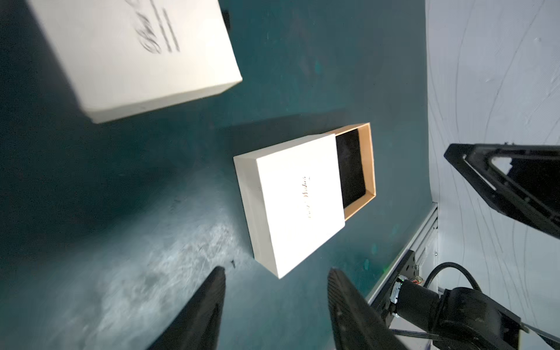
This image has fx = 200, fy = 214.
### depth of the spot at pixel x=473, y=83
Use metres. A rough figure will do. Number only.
0.42

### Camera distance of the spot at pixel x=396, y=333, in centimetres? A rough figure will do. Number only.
35

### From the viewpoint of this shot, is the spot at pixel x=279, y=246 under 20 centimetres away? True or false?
true

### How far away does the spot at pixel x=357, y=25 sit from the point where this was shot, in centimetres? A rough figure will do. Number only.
25

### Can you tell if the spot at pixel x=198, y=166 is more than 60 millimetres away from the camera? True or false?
true

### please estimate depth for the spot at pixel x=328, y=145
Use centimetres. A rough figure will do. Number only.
17

